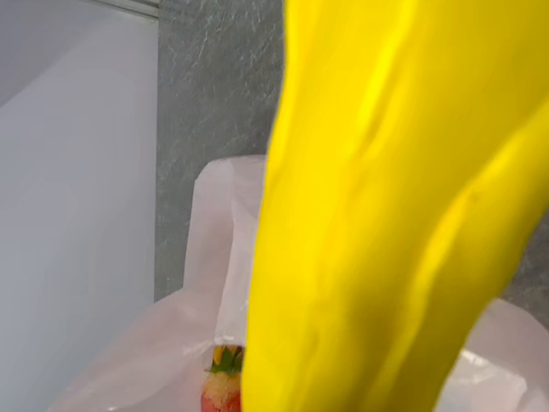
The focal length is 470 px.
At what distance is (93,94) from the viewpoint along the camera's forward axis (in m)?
0.815

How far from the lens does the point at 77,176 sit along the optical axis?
79.1cm

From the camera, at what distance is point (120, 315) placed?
796 mm

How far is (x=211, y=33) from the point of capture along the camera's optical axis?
0.614m

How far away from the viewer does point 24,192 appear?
758 millimetres

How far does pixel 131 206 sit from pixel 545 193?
81.1 cm

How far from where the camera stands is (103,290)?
790mm

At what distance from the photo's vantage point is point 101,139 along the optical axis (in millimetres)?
812

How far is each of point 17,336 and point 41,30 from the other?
17.37 inches

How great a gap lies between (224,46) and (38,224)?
40.5 centimetres

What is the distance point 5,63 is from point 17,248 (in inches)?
10.36

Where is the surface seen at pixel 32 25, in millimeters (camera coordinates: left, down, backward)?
(375, -263, -785)

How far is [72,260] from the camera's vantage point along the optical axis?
77.6 centimetres

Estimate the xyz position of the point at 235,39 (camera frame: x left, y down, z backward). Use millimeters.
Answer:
(42, -178, -552)

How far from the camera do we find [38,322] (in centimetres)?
74.8

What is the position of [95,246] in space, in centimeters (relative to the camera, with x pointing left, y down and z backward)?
(28.3, 6.1, -79.2)
